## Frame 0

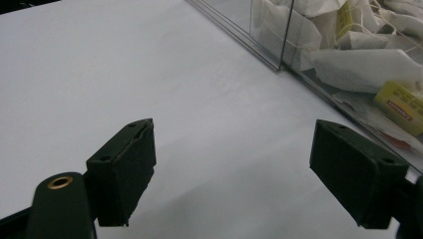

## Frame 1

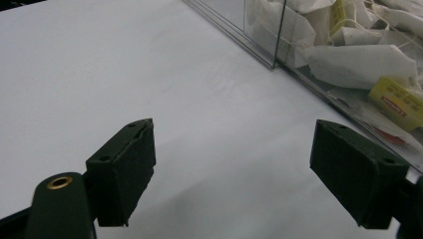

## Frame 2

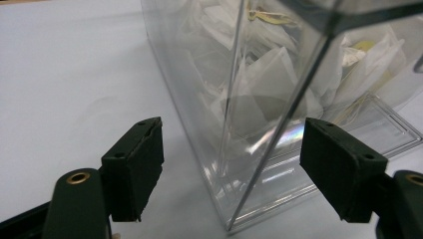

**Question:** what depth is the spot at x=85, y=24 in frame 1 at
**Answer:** Seen from the camera, the spot at x=85, y=24 in frame 1 lies at a depth of 24.8 centimeters.

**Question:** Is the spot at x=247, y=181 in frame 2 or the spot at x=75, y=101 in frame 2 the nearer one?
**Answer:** Looking at the spot at x=247, y=181 in frame 2 and the spot at x=75, y=101 in frame 2, what sits nearer the lens is the spot at x=247, y=181 in frame 2.

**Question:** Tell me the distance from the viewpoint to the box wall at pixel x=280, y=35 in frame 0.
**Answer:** From the lens, the box wall at pixel x=280, y=35 in frame 0 is about 15.6 centimeters away.

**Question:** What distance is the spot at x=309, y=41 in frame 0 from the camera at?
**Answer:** From where the picture was taken, the spot at x=309, y=41 in frame 0 is about 14.1 centimeters away.

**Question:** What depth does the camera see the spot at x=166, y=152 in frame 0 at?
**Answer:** The camera is separated from the spot at x=166, y=152 in frame 0 by 13.7 centimeters.

